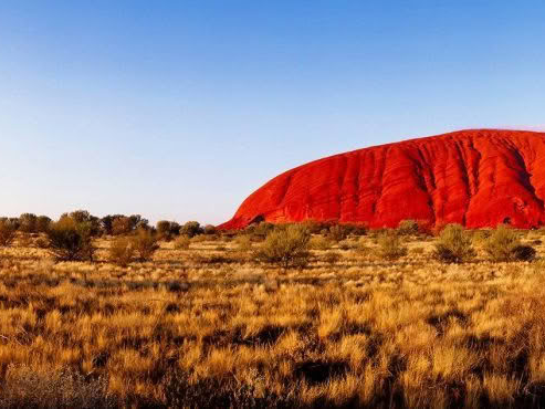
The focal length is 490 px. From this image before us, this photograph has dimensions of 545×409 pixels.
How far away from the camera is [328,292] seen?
433 inches

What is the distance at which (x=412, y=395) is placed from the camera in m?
4.17

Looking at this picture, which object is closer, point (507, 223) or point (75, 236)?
point (75, 236)

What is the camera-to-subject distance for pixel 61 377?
455 cm

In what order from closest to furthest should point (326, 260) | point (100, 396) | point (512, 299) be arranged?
point (100, 396) → point (512, 299) → point (326, 260)

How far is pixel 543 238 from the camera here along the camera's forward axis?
130 ft

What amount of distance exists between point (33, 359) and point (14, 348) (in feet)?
1.98

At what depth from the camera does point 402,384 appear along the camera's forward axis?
15.1 ft

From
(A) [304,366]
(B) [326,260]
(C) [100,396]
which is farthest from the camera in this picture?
(B) [326,260]

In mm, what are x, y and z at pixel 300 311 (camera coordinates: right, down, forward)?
(525, 1839, 8534)

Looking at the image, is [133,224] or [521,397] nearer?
[521,397]

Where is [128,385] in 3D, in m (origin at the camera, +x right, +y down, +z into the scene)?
(-1.22, 1.60, 4.66)

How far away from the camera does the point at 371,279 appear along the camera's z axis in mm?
14569

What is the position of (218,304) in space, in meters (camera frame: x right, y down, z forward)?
(-0.94, 1.88, 9.59)

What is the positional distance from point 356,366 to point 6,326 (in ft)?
15.8

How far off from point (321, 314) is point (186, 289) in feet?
16.7

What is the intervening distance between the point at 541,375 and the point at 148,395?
369 cm

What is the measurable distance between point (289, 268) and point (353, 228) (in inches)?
1435

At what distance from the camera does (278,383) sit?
15.2 ft

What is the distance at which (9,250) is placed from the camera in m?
27.9

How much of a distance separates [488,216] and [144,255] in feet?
189

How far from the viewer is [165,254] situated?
2687cm

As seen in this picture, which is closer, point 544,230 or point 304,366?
point 304,366
